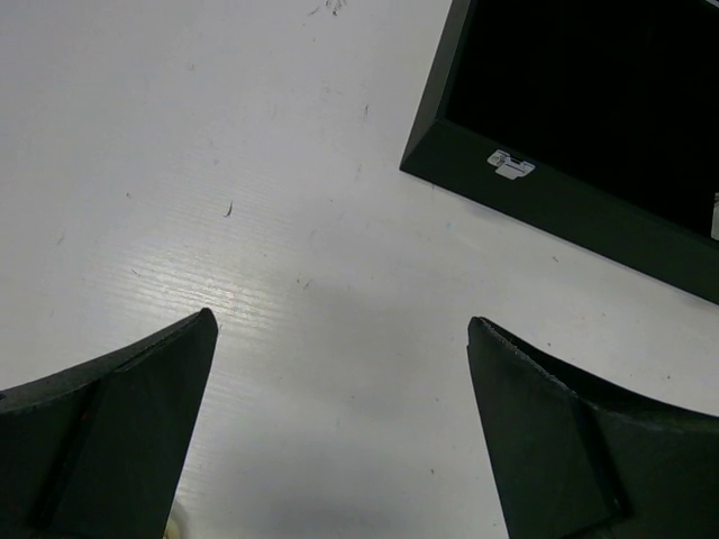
(1) From the camera's point of view, which is nearer: point <307, 137> or point <639, 510>?
Solution: point <639, 510>
(2) From the camera's point of view, which is nearer: point <519, 499> or point <224, 209>?
Solution: point <519, 499>
(3) From the camera's point of view, which is nearer: point <674, 358> or point <198, 121>?
Solution: point <198, 121>
(4) please estimate depth for point <301, 143>
Measure in m.
Solution: approx. 0.352m
(5) Let me check the distance from point <674, 358> to point <198, 121>. Measure in m.
Solution: approx. 0.457m
(6) How long would a straight line from point <307, 137> to point <224, 209> be in m?
Solution: approx. 0.090m
